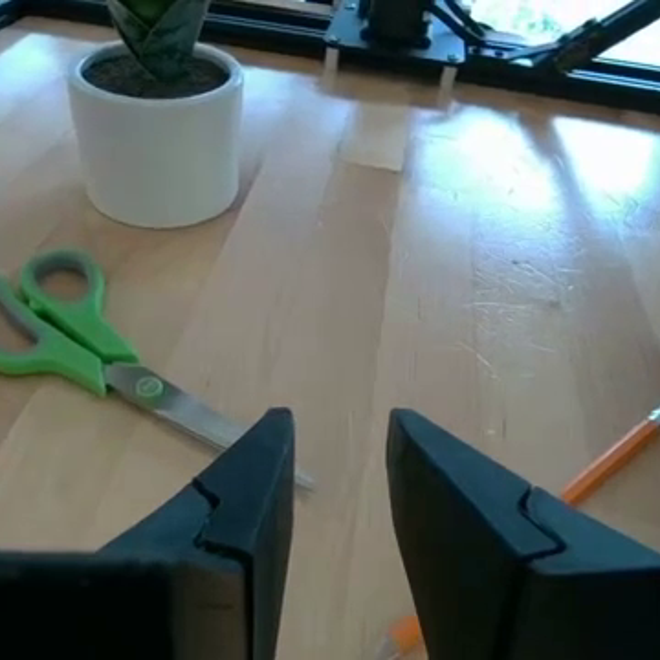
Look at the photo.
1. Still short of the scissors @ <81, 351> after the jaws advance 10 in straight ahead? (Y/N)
N
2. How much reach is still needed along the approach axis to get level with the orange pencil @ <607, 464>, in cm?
roughly 11.6 cm
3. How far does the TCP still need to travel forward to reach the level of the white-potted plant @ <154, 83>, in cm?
roughly 25.0 cm
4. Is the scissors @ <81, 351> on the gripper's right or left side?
left
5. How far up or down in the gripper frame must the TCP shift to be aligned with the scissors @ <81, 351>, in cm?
down by 3.9 cm
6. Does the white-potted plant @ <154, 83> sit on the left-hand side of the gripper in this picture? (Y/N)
Y
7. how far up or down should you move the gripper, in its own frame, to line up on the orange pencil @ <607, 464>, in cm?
down by 7.9 cm
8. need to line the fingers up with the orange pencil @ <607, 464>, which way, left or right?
right
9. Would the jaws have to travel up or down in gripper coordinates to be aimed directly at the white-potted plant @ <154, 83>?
up
